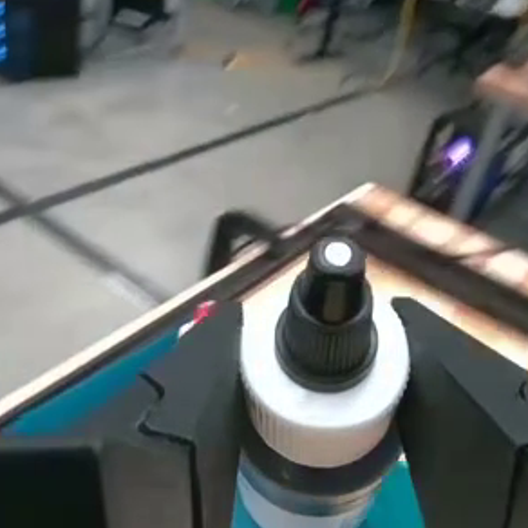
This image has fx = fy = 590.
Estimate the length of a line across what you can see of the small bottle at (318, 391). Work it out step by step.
Actual size: about 2.3 cm
Edge pixels: (247, 390), (400, 394)
Size in pixels = sqrt((400 - 247)^2 + (394 - 390)^2) = 153 px
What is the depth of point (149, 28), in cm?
418.3
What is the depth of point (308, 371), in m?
0.084
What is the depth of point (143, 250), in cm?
211.6
